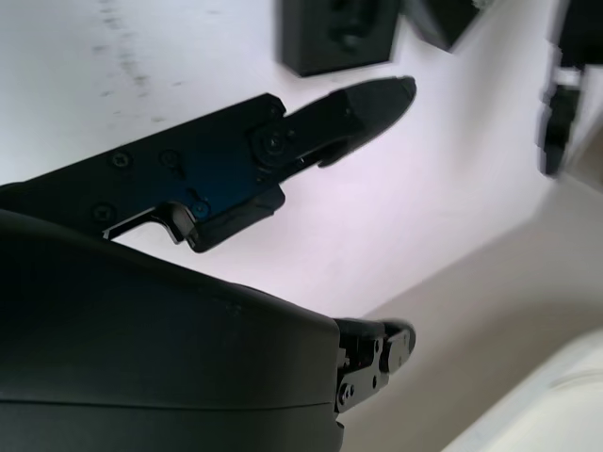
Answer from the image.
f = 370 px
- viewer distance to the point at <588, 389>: 78.5 centimeters.
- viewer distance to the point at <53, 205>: 6.4 centimeters.
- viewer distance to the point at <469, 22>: 31.7 centimeters.
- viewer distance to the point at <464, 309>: 93.6 centimeters.
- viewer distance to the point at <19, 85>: 21.0 centimeters.
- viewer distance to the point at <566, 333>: 89.0 centimeters.
